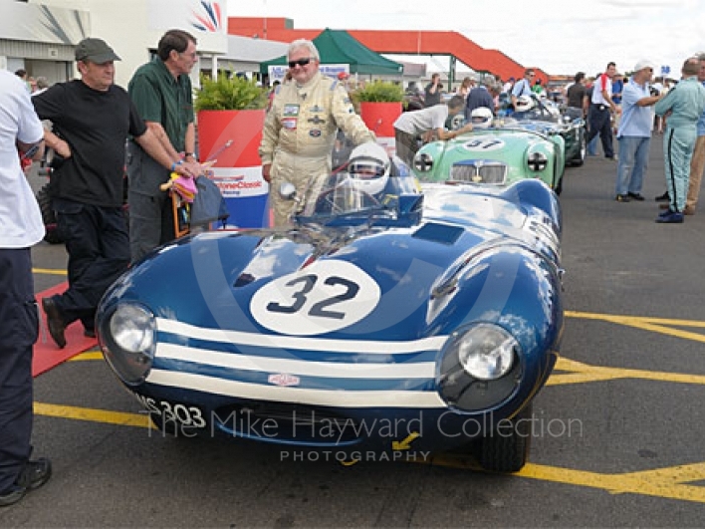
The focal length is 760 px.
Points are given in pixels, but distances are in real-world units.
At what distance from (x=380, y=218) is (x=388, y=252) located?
2.09 feet

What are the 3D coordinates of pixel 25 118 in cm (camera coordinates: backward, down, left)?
(-292, -56, 125)

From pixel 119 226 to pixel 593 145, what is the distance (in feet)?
49.4

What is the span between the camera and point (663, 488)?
306cm

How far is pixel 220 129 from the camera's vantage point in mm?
7369

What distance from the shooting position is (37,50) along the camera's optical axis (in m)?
23.3

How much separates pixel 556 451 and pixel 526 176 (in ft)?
17.5

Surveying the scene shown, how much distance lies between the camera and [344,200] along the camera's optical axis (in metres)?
4.02

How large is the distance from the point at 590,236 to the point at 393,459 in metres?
6.05

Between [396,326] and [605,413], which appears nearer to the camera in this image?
[396,326]

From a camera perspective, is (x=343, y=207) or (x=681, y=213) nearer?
(x=343, y=207)

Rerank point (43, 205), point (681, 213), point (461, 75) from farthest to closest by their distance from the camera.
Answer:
point (461, 75)
point (681, 213)
point (43, 205)

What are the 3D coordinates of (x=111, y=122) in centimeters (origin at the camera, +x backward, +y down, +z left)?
(-442, -82, 139)

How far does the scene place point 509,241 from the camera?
3.39m

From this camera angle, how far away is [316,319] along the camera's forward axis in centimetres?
281

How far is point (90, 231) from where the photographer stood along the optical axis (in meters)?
4.55

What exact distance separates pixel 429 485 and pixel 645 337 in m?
2.58

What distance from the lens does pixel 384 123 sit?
1367 cm

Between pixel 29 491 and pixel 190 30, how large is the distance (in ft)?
77.8

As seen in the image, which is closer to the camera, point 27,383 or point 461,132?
point 27,383

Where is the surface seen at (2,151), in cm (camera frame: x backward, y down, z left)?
(-287, -42, 131)

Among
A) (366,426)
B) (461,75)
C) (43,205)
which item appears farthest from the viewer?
(461,75)

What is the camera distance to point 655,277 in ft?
21.9
